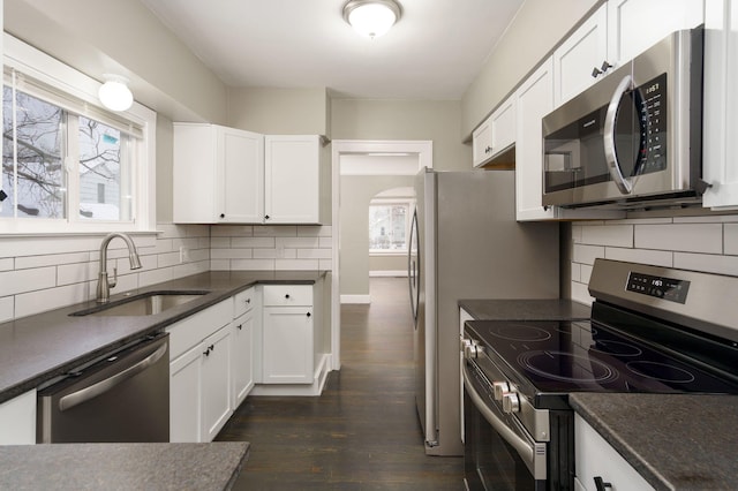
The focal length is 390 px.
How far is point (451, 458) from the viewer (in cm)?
217

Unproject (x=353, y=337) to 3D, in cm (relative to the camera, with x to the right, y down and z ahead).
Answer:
(-18, 109, 467)

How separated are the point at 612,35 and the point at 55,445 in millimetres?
1772

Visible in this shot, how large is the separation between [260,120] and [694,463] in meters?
3.34

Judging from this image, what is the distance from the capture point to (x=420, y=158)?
11.8ft

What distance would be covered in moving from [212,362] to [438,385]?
1272 mm

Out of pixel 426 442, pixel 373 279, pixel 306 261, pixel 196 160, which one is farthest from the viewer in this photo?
pixel 373 279

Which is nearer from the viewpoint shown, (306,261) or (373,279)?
(306,261)

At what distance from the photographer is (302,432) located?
2.43m

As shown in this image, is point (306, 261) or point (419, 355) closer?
point (419, 355)

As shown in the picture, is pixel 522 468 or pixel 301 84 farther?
pixel 301 84

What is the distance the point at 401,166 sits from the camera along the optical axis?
7234mm

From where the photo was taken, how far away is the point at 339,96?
3.47 metres

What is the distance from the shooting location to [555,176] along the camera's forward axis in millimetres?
1554

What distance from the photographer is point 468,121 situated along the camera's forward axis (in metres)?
3.25

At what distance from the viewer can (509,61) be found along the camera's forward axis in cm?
230

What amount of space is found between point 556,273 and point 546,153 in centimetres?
82

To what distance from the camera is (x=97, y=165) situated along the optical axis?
223cm

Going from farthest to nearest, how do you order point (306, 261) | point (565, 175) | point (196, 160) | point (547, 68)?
1. point (306, 261)
2. point (196, 160)
3. point (547, 68)
4. point (565, 175)

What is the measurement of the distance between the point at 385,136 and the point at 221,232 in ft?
5.52

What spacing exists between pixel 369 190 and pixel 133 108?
528 cm

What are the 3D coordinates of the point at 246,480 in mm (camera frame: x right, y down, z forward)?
(-610, 1166, 1953)

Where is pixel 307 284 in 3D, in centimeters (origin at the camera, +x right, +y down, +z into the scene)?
(-45, 28, 289)
